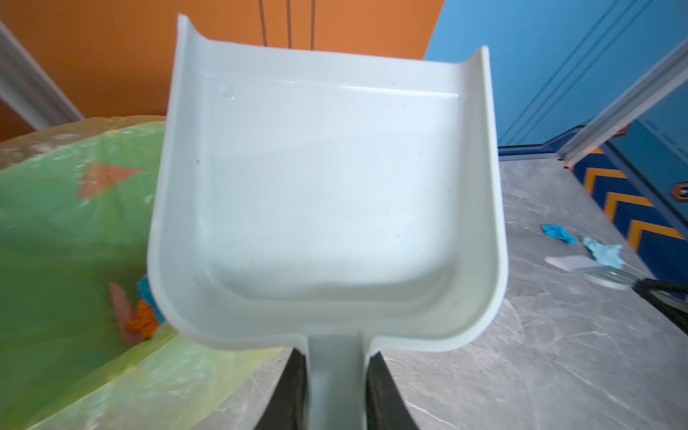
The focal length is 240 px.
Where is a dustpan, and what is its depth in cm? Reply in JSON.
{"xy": [328, 244], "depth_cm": 10.6}
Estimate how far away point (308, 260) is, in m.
0.105
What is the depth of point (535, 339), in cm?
44.5
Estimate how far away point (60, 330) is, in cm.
24.5
